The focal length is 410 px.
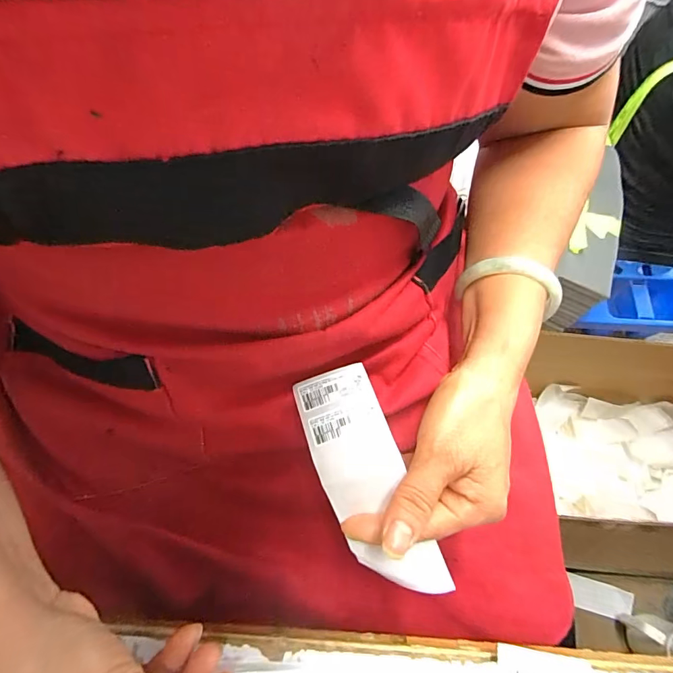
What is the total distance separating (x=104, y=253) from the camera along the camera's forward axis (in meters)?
0.215

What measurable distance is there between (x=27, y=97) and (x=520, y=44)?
0.657 ft

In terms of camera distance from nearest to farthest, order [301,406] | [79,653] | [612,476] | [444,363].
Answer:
[79,653]
[301,406]
[444,363]
[612,476]

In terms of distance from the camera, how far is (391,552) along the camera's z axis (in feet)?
0.687

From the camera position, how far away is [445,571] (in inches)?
9.64

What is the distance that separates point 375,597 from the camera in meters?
0.361

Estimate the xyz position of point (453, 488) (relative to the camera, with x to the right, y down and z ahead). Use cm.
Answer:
(6.5, 8.5, 23.0)

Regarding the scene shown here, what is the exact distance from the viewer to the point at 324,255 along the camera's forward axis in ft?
0.773

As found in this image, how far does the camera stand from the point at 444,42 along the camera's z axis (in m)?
0.165

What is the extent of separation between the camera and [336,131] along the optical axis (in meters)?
0.170

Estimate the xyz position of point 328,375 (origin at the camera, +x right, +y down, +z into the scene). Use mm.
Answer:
(-6, 26, 282)

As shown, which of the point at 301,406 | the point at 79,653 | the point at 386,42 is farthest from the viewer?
the point at 301,406

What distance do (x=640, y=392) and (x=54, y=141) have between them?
1.213m

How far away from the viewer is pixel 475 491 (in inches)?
8.83

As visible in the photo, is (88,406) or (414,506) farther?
(88,406)

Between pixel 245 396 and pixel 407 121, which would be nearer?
pixel 407 121

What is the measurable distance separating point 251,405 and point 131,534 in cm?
16.2

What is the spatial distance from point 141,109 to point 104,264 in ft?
0.334

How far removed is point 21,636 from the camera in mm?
173

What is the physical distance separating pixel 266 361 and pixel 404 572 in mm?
155

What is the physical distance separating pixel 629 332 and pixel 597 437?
1.009 feet

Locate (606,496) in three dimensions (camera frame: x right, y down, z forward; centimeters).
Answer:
(61.0, 36.2, 93.4)

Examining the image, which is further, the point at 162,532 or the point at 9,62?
the point at 162,532
